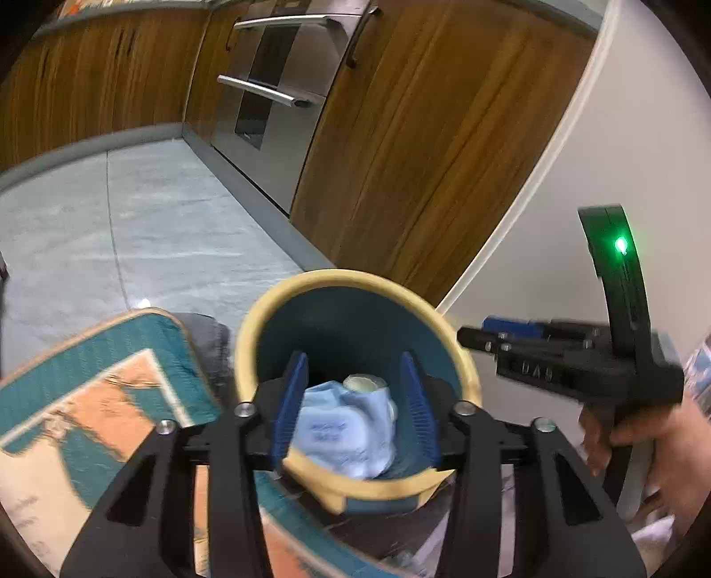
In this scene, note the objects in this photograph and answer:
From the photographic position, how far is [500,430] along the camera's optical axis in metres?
0.071

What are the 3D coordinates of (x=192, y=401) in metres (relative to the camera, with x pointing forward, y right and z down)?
(0.189, -0.135, 0.092)

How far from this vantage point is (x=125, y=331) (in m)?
0.197

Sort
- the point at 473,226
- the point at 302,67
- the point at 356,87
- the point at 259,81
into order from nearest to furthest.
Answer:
the point at 473,226 < the point at 356,87 < the point at 302,67 < the point at 259,81

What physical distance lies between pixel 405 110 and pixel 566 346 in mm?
424

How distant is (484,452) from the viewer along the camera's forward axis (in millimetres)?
59

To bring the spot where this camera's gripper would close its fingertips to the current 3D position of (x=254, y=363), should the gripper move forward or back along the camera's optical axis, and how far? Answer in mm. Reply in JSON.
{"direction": "forward", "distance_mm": 82}

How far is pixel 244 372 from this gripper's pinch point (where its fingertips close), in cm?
11.5

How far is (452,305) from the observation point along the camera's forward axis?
330 millimetres

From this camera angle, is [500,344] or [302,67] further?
[302,67]

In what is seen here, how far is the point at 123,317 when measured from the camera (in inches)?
8.15

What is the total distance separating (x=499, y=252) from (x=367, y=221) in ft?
0.953

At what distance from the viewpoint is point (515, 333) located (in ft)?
0.645

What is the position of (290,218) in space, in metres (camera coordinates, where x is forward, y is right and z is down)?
(0.662, -0.157, -0.184)

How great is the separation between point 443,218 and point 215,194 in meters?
0.788

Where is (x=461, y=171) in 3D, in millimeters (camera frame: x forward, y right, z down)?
(363, 165, -182)

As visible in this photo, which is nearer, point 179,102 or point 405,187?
point 405,187

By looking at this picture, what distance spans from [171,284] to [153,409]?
1.469ft

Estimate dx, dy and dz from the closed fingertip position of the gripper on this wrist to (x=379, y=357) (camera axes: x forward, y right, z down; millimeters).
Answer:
(266, 39, 62)

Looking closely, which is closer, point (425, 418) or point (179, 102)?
point (425, 418)

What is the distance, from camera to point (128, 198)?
25.57 inches

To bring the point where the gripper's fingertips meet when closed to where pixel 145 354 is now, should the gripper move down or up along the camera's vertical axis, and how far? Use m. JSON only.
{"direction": "down", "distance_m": 0.022}

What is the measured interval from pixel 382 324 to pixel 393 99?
377 mm

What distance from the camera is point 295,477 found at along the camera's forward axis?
0.165 meters

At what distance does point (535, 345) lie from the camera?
13.7 cm

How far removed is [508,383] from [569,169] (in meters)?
0.270

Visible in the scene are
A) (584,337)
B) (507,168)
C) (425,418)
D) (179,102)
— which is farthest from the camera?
(179,102)
